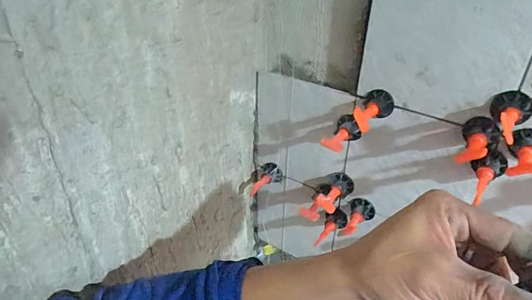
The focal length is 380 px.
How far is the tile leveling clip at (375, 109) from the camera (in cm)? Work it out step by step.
Edge pixels: (354, 121), (391, 95)
Actual size ≈ 4.8 cm
Size in the image = sqrt((391 - 354)^2 + (121 - 95)^2) = 45 px
Depth = focal length * actual size / size in the image = 380 * 4.8 / 45 = 40.5 cm
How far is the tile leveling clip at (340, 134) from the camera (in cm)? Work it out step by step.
Edge pixels: (322, 146), (356, 123)
Actual size ≈ 4.8 cm
Size in the image = sqrt((356 - 322)^2 + (146 - 123)^2) = 41 px
Depth = focal length * actual size / size in the image = 380 * 4.8 / 41 = 44.5 cm
